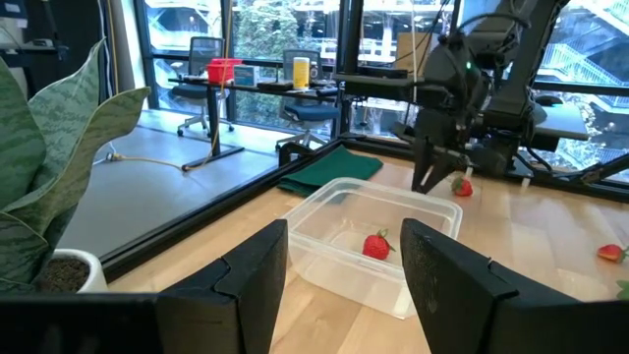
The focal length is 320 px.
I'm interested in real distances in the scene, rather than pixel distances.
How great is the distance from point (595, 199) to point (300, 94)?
155.0 cm

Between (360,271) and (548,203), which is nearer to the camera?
(360,271)

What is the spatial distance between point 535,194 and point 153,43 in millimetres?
4113

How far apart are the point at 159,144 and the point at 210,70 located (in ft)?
4.33

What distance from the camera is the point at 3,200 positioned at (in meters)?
0.19

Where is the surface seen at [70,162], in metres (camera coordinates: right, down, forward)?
(-0.140, -0.010, 0.178)

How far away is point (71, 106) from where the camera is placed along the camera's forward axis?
0.743 ft

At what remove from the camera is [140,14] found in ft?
11.55

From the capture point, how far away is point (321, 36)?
10.234ft

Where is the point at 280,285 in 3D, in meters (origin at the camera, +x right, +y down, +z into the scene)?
(-0.011, 0.031, 0.094)

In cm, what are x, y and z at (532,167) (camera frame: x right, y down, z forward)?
(46.4, -2.7, 68.0)

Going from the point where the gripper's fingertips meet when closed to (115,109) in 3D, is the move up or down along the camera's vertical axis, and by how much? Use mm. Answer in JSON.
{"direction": "up", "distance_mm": 56}

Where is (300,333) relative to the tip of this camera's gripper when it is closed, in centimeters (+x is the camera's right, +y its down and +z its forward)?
(-2.6, 12.1, 17.8)

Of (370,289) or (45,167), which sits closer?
(45,167)

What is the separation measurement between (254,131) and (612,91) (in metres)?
3.24

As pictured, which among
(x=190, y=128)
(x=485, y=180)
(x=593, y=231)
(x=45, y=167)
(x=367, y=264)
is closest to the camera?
(x=45, y=167)

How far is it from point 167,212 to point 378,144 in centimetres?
154.4

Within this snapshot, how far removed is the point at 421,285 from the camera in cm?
8.7

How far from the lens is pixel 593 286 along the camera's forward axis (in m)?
0.37

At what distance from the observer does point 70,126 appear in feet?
0.73

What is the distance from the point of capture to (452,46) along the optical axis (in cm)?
45.1

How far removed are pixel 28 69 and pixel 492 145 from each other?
10.443ft

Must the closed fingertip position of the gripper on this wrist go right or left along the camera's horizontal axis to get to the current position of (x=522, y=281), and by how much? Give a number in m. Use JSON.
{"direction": "right", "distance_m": 0.031}

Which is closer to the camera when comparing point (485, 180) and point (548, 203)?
point (548, 203)

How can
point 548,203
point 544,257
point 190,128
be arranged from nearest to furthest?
point 544,257, point 548,203, point 190,128

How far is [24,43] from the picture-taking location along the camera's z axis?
236.8cm

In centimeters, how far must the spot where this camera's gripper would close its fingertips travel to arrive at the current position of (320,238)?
31.1
